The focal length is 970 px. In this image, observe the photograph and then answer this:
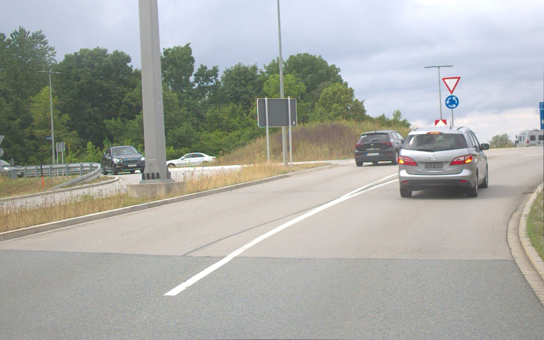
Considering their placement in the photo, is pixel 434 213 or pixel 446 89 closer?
pixel 434 213

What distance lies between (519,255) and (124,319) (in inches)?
245

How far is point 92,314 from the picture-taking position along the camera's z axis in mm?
8865

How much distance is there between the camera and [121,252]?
13.3m

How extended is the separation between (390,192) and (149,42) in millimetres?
7198

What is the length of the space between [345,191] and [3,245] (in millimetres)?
12503

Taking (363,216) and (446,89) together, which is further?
(446,89)

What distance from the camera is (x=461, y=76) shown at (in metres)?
40.8

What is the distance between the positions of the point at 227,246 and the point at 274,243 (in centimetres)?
70

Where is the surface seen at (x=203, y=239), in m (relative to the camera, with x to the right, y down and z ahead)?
(-1.01, 1.11, 14.83)

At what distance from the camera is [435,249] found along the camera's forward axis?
43.8 feet

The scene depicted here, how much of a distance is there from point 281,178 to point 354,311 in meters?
22.1

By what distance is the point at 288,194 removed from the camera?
24.5 metres

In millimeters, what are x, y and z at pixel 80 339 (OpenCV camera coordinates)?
(-1504, 1359, 7693)

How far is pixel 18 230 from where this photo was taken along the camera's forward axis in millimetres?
15287

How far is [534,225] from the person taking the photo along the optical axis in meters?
15.6

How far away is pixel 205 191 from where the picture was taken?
2430cm

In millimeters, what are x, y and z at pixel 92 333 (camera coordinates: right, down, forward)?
(-1453, 1355, 7923)

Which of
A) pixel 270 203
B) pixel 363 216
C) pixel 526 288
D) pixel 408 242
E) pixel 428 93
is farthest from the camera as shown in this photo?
pixel 428 93

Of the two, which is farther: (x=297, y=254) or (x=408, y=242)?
(x=408, y=242)

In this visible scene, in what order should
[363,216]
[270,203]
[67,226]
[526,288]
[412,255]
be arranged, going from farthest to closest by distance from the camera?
[270,203]
[363,216]
[67,226]
[412,255]
[526,288]

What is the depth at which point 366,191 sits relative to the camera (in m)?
25.2

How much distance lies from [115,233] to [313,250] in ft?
12.9
